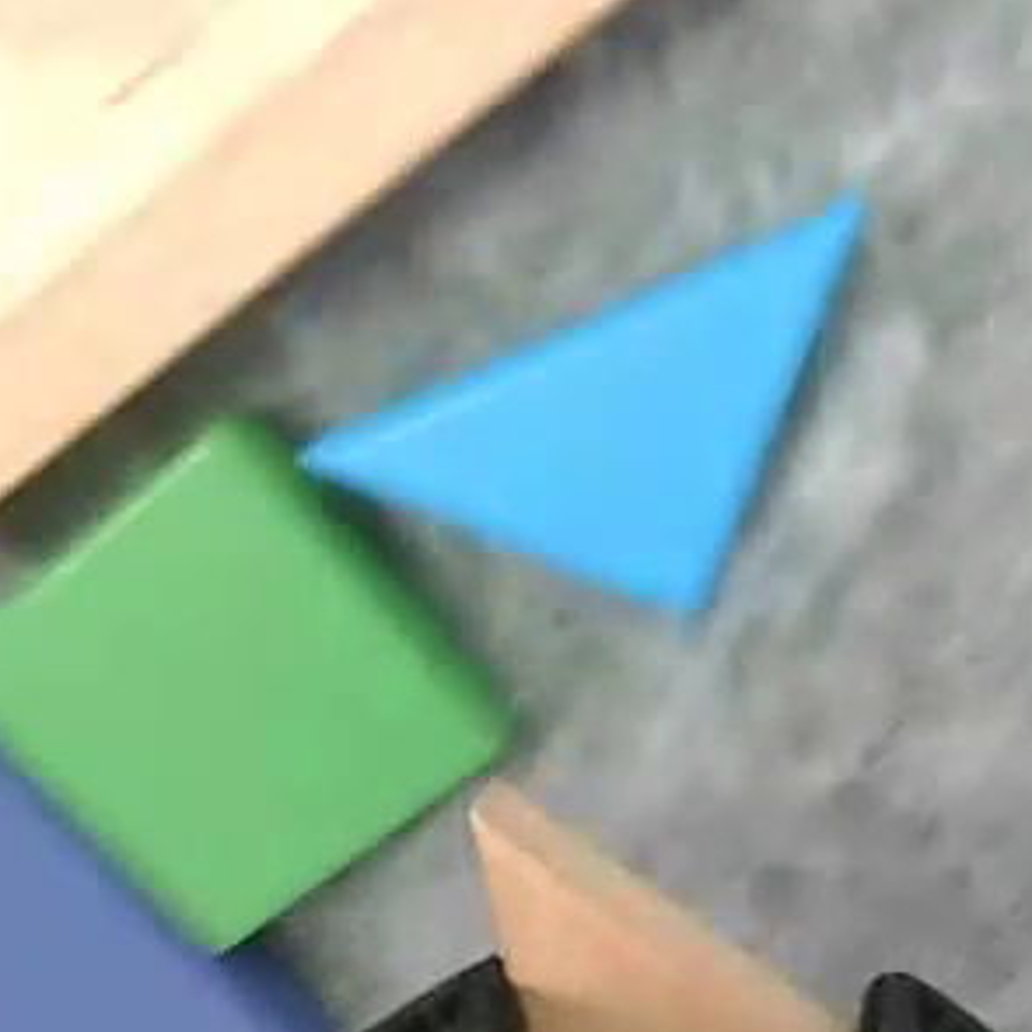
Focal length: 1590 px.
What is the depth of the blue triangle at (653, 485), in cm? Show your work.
Actual size ≈ 2.5 cm
Edge pixels: (579, 323), (706, 600)
Size in the image = √((706 − 579)² + (600 − 323)²) = 305 px
Distance = focal length × actual size ÷ size in the image = 1590 × 2.5 ÷ 305 = 13.0 cm
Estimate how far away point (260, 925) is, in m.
0.154
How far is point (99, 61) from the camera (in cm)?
12.5
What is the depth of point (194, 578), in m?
0.138
